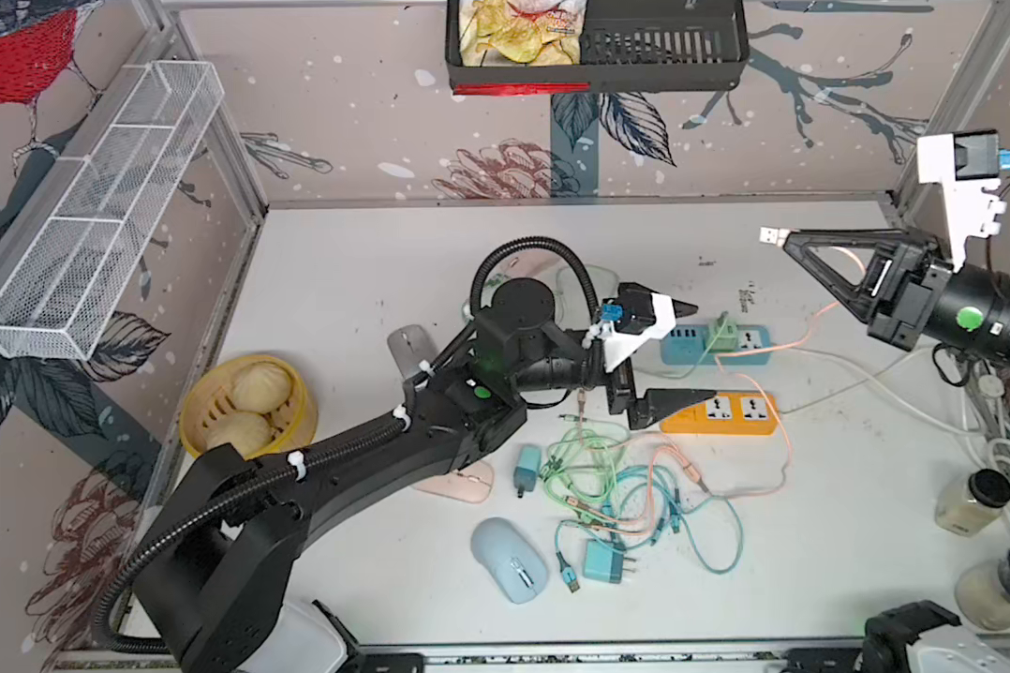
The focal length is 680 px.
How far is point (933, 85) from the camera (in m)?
1.097
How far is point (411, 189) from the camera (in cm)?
126.0
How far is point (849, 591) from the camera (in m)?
0.814
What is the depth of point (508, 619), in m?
0.804
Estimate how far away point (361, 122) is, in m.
1.155
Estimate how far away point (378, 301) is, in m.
1.099
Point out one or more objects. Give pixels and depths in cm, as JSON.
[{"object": "teal multi-head charging cable", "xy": [614, 522], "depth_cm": 85.4}, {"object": "clear shaker bottle black cap", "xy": [970, 507], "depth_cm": 81.2}]
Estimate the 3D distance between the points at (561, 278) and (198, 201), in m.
0.606
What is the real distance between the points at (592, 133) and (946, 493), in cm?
74.3
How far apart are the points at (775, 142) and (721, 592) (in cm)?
74.2
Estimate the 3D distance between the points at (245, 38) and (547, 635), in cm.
92.9
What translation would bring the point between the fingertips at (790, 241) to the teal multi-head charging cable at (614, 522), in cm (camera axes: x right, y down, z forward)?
-9.8, 34.3, 34.2
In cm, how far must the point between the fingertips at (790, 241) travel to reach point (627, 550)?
50.2
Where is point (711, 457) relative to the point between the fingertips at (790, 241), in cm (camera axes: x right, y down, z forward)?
4.1, 28.3, 41.5
